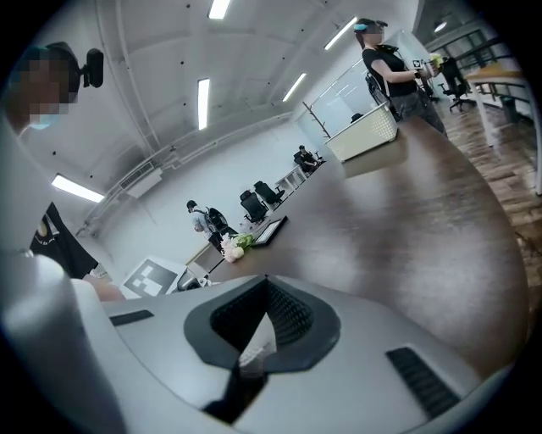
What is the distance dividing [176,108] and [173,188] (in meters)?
2.134

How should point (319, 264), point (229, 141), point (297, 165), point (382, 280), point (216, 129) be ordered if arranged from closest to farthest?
point (382, 280), point (319, 264), point (216, 129), point (229, 141), point (297, 165)

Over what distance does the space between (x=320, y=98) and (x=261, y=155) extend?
3168 millimetres

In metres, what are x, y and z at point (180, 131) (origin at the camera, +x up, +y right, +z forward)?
(2.349, -2.534, 2.826)

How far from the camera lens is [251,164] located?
4.118 metres

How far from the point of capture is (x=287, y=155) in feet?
15.281

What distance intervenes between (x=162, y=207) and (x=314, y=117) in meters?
4.308

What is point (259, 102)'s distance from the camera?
4.020 m

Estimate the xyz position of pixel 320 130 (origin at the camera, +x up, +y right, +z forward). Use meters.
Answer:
(3.325, 1.984, 4.325)

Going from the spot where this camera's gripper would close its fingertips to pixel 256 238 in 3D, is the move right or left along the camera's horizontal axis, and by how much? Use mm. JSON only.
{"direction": "left", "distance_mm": 52}

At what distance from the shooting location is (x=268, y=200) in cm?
388.4

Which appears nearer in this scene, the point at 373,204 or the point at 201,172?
the point at 373,204

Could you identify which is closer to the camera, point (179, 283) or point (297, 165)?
point (179, 283)

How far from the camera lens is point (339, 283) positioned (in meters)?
0.148

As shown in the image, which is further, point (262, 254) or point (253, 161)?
point (253, 161)

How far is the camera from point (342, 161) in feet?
2.033

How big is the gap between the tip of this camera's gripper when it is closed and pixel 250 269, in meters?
0.276

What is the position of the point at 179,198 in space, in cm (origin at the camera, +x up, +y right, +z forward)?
(45.4, -259.1, 323.2)

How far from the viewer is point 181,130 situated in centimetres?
282.3

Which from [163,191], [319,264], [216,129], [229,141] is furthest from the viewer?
[229,141]

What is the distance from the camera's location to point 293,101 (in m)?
4.348

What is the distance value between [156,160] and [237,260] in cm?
374.7

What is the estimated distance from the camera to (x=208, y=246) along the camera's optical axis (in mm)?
3315

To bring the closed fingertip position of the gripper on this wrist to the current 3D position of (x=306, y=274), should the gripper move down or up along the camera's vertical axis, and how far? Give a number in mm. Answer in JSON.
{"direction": "down", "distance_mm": 50}

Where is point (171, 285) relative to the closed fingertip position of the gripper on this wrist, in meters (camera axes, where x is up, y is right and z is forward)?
(-0.032, -0.112, 0.014)

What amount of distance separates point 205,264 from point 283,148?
4803 millimetres

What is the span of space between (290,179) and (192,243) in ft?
12.074
